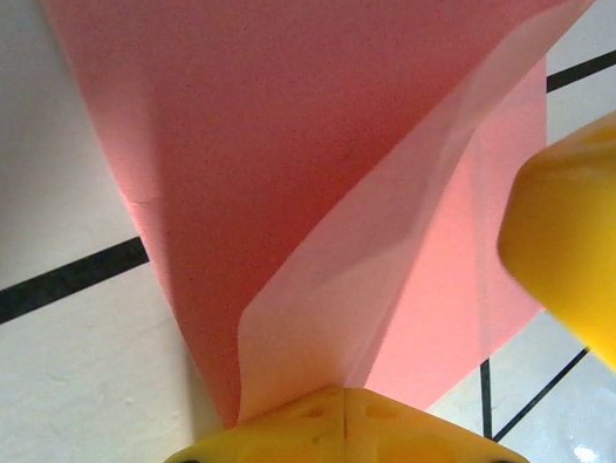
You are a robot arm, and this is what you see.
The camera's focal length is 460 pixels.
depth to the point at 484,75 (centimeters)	9.5
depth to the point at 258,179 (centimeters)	7.1
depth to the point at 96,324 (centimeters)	6.3
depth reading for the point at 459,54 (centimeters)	9.0
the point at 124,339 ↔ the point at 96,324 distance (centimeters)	0.5
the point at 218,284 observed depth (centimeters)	7.1
